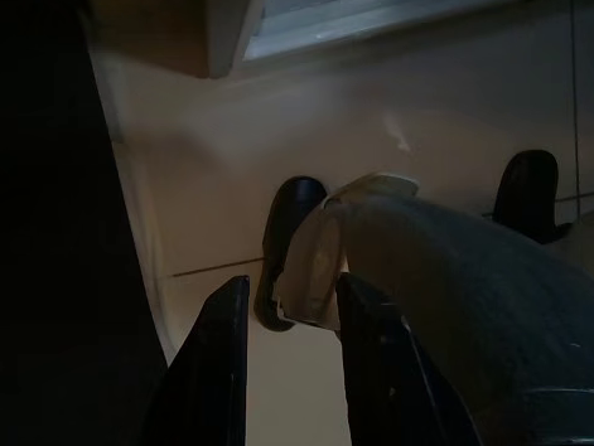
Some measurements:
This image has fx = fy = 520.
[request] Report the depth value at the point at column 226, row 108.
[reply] 0.625 meters.
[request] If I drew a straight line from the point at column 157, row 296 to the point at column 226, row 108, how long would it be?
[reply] 0.253 meters.
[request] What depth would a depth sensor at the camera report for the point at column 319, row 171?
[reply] 0.653 meters.
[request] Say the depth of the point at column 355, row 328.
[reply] 0.099 meters.
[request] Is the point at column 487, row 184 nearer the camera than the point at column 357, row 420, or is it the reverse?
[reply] The point at column 357, row 420.
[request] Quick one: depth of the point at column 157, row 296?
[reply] 0.651 meters.
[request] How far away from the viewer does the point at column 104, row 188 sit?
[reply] 0.621 meters.
